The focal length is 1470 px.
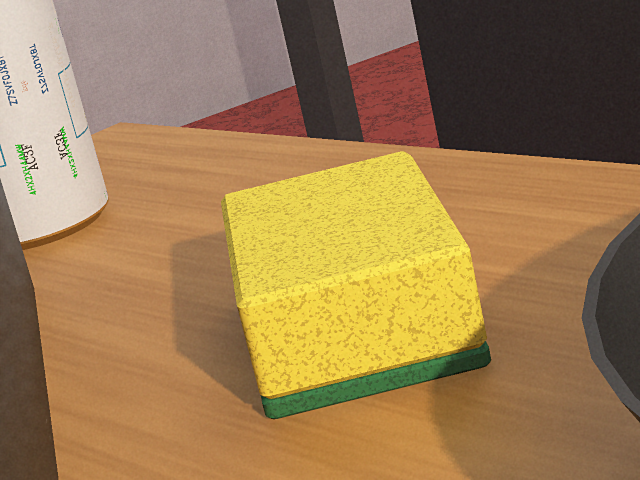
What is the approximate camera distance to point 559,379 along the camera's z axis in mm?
400

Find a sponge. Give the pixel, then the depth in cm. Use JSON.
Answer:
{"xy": [351, 285], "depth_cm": 40.3}

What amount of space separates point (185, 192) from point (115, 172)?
0.07 m

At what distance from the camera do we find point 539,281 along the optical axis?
18.29 inches

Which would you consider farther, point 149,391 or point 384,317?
point 149,391

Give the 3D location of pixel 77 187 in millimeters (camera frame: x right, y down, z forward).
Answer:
(-101, -22, 610)

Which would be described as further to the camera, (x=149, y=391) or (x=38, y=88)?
(x=38, y=88)

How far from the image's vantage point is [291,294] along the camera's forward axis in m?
0.40

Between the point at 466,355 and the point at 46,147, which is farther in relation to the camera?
the point at 46,147

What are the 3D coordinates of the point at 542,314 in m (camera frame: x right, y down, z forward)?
(0.067, 0.022, 0.441)

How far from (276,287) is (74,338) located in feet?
0.41

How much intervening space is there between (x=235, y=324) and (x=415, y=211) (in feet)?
0.27

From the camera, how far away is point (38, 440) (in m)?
0.38

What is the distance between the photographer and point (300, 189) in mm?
482

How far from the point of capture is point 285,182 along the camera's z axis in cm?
49.3

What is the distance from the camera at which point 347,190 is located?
471mm

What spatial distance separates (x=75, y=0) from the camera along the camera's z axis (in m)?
4.01

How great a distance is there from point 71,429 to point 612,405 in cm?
16.1
